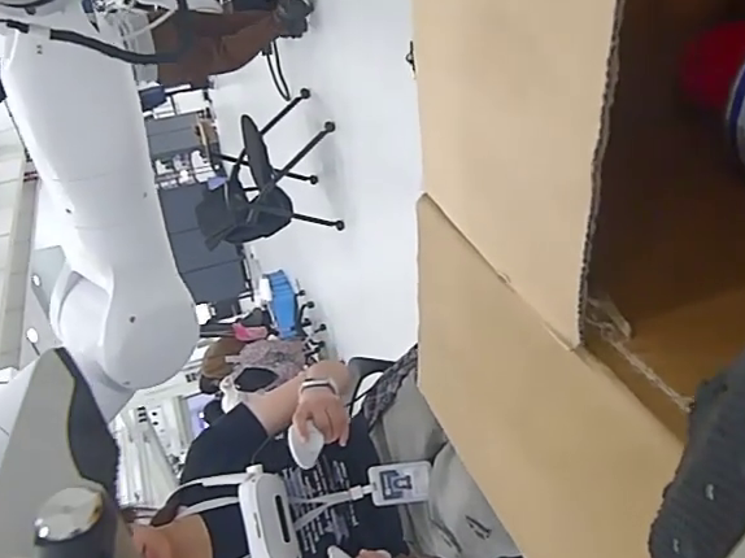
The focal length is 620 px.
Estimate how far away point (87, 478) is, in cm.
9.0
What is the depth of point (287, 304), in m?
4.529
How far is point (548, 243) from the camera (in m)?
0.178
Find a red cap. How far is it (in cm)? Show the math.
Location: (715, 57)
Edges: (693, 101), (734, 22)
Apparent span = √((734 − 693)² + (101 − 22)²) = 89 px
Real span ≈ 3.3 cm
Distance from the camera = focal length × real span / apparent span = 620 × 3.3 / 89 = 23.0 cm
